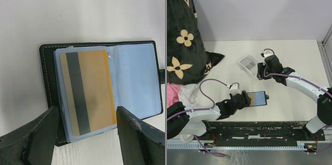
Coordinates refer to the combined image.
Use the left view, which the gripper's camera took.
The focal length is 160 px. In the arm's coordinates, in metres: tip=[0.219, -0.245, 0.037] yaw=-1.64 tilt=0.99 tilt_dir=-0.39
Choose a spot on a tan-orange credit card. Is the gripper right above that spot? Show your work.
Tan-orange credit card: pixel (89, 93)
Spot straight below the gripper: (78, 108)
Offset right in the image ~ 0.014 m
Offset up in the image ~ 0.017 m
Image right, in the arm's axes = (cos(yaw), sin(yaw)) = (cos(-1.64), sin(-1.64)) = (-0.069, -0.998)
Image up, in the arm's axes = (-sin(yaw), cos(yaw)) = (0.998, -0.069)
Move = offset right * image right + offset up * image up = 0.014 * (-0.069, -0.998) + 0.017 * (0.998, -0.069) = (0.016, -0.015) m
Target = tip + move = (0.219, -0.245) + (0.016, -0.015) = (0.235, -0.260) m
Distance to move = sqrt(0.016**2 + (-0.015)**2) = 0.022 m
Lined up (within 0.02 m)? 0.022 >= 0.02, so no
